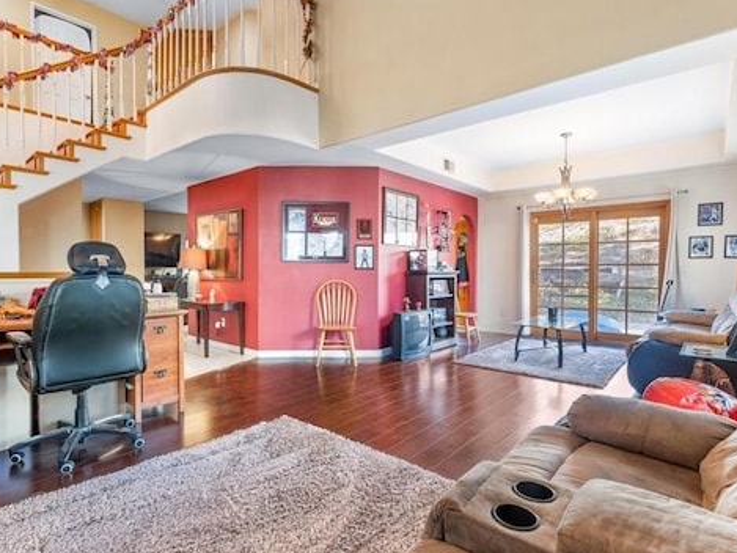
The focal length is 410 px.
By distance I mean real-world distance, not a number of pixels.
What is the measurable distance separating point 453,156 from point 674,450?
16.6 feet

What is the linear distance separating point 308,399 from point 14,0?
657 centimetres

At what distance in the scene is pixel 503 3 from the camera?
9.49 ft

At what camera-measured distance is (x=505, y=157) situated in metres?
6.27

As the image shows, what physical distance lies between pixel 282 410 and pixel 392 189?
128 inches

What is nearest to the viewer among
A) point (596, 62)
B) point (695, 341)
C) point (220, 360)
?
point (596, 62)

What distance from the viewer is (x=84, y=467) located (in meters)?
2.24

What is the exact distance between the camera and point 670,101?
4232mm

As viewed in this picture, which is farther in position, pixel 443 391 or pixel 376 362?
pixel 376 362

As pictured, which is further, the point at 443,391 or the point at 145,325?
the point at 443,391

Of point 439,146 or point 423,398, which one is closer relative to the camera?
point 423,398

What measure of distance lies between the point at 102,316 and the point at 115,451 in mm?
877

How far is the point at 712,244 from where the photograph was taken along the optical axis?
17.9ft

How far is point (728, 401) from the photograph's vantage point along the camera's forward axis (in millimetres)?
1936

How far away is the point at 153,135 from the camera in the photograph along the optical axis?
14.7 ft

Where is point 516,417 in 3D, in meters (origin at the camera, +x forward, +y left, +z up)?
(3.14, -1.10, -1.06)

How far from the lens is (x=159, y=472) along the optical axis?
217 cm

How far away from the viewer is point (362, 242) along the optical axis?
514 centimetres

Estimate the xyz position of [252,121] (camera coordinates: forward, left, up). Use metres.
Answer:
(3.77, 1.10, 1.45)

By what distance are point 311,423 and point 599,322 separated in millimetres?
5211

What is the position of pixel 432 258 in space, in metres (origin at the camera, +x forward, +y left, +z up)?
(5.91, -0.91, 0.27)

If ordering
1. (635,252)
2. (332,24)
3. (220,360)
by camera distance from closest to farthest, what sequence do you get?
(332,24)
(220,360)
(635,252)

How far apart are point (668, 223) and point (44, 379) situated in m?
7.02
